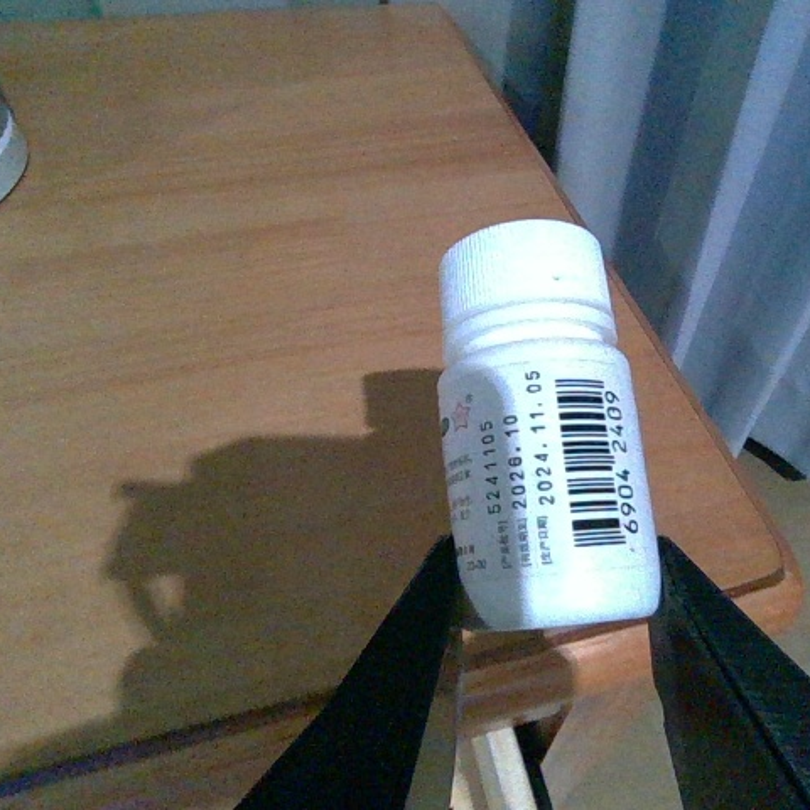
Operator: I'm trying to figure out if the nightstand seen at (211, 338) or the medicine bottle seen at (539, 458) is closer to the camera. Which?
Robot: The medicine bottle.
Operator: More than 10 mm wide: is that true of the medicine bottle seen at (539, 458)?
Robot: Yes.
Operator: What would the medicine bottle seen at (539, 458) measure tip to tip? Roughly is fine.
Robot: 56 mm.
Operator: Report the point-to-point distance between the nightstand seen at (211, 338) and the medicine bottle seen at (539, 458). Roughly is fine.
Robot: 161 mm.
